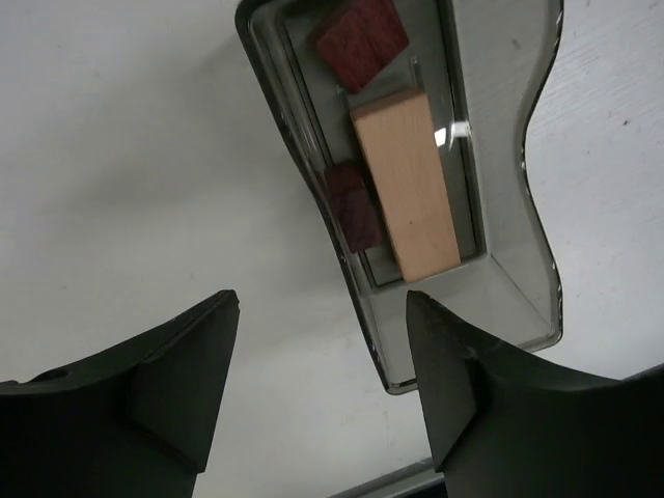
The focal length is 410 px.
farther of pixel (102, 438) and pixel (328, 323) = pixel (328, 323)
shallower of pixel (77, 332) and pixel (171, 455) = pixel (171, 455)
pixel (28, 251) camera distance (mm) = 189
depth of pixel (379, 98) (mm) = 171
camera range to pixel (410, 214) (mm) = 187
